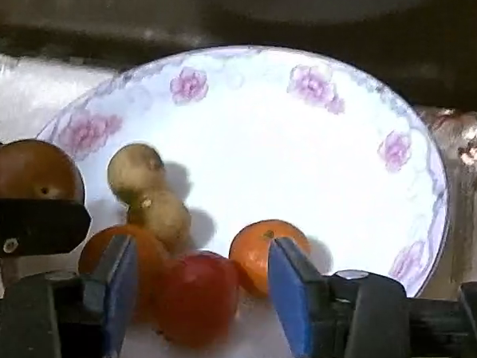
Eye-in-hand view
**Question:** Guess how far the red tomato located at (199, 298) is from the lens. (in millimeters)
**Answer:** 189 mm.

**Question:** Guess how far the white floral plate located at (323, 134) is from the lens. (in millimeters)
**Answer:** 269 mm.

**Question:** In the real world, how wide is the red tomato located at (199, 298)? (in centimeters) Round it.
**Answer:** 3 cm.

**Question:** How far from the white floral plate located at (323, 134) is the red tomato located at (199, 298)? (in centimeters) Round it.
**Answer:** 11 cm.

